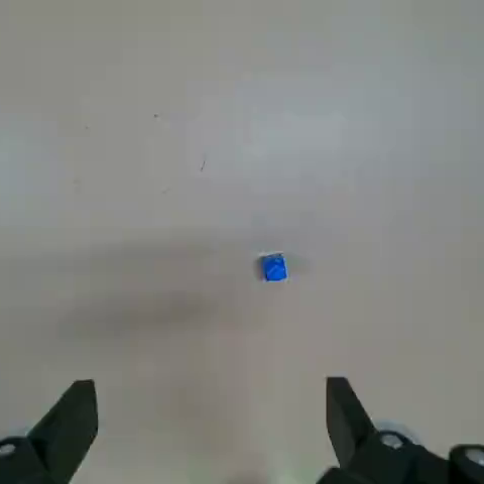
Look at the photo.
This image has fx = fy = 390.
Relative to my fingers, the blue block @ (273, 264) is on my right.
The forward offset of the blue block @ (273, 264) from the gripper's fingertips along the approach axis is 0.424m.
